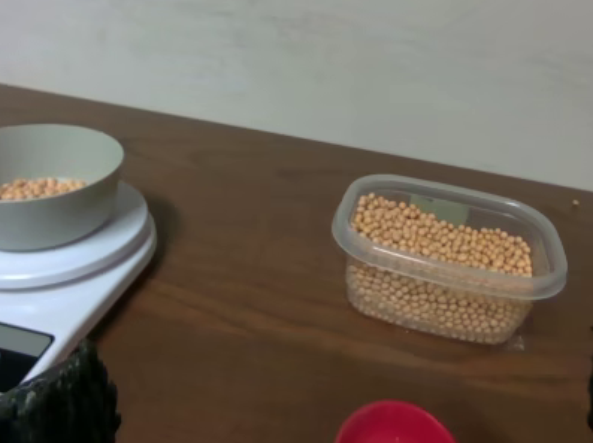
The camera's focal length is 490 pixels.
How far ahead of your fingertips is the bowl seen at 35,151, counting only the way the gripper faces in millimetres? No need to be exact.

284 millimetres

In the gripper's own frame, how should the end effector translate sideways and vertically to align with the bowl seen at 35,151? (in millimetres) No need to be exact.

236 millimetres left / 41 millimetres down

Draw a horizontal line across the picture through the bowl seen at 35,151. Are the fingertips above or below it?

below

